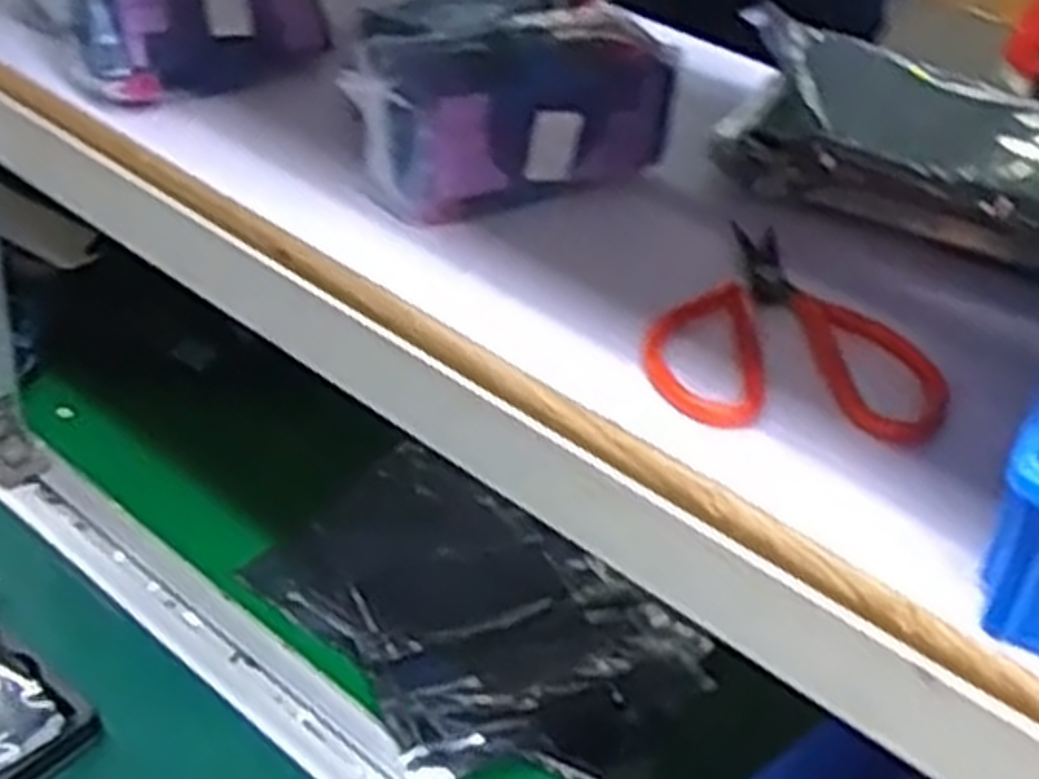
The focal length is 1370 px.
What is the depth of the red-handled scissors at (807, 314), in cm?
50.7
